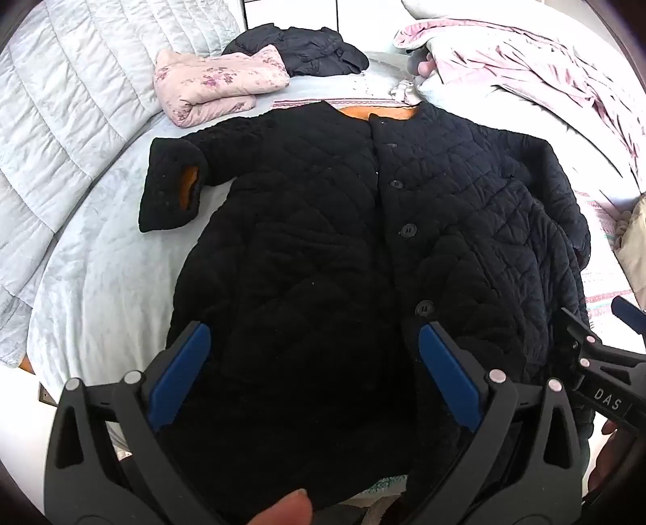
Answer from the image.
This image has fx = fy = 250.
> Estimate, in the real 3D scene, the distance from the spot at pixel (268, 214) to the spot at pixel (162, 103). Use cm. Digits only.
44.8
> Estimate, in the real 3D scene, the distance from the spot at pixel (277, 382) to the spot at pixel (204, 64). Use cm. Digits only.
65.7
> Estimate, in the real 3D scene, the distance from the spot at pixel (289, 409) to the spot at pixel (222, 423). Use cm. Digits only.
5.6
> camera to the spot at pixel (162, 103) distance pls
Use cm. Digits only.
40.4
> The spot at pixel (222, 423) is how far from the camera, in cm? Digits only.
15.4
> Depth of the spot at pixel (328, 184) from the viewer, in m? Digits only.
0.294
